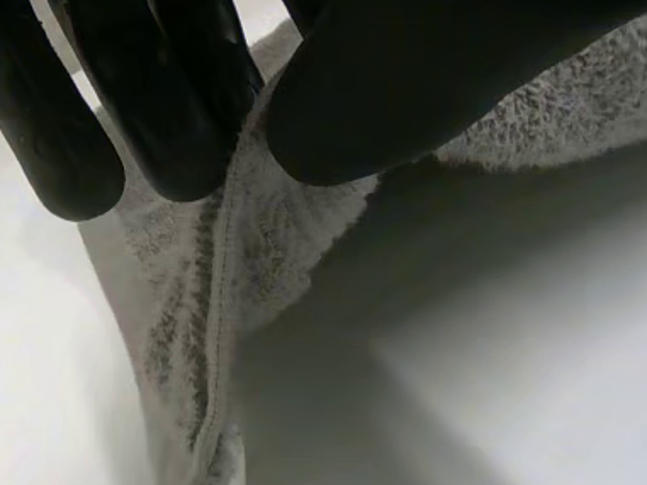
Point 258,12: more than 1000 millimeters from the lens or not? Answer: Nope
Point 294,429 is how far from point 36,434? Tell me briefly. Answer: ~112 millimeters
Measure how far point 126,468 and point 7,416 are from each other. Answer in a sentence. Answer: My estimate is 75 millimeters.
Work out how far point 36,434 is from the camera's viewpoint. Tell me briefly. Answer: About 248 millimeters from the camera.
